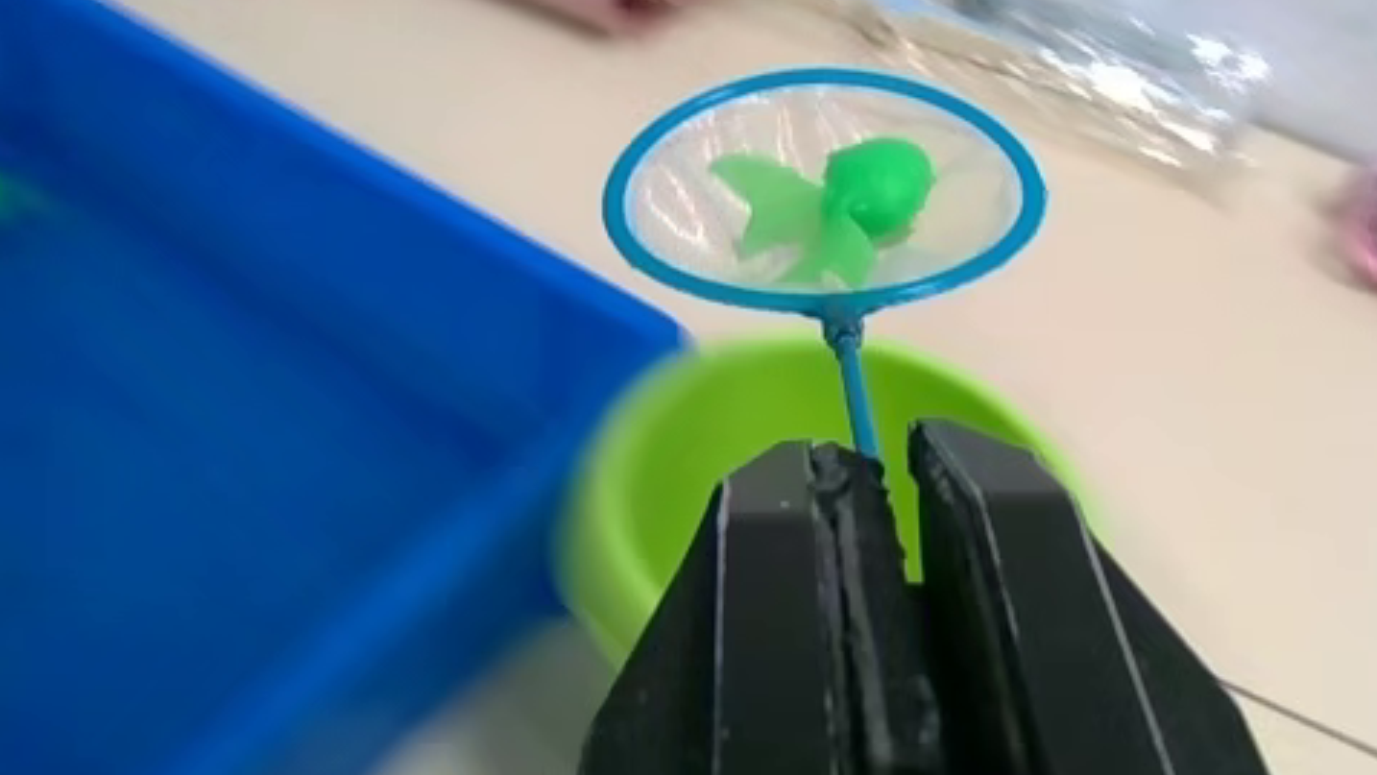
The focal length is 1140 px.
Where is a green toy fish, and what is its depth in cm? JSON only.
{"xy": [868, 197], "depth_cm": 19.0}
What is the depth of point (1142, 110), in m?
0.616
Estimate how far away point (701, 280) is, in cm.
18.6
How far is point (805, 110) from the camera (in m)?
0.209
